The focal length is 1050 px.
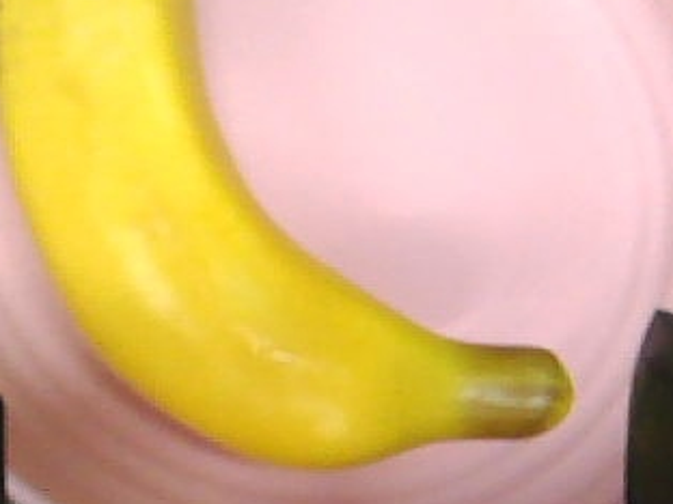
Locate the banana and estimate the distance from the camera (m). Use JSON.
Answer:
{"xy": [139, 136], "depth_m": 0.182}

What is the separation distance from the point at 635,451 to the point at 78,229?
104 millimetres

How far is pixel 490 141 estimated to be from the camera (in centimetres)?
24.6

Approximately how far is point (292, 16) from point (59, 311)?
3.55 inches

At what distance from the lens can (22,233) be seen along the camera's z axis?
209 mm

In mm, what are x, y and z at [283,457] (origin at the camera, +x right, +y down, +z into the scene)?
(-9, 35, 183)

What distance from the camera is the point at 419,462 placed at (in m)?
0.212

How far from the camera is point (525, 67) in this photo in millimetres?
254

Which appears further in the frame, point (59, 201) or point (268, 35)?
point (268, 35)

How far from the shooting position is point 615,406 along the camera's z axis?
8.91 inches

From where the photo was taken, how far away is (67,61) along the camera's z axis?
0.184 meters

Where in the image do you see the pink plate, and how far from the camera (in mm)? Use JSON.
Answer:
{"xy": [559, 156], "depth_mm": 247}

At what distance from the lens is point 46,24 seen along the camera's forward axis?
0.186 meters

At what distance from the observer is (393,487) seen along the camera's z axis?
0.208m

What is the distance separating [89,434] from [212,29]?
0.319ft

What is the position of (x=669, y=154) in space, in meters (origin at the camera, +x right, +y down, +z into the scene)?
(0.079, -0.023, 0.249)

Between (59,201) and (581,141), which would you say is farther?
(581,141)

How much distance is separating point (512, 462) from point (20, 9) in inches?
5.08

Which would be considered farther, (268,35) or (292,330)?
(268,35)
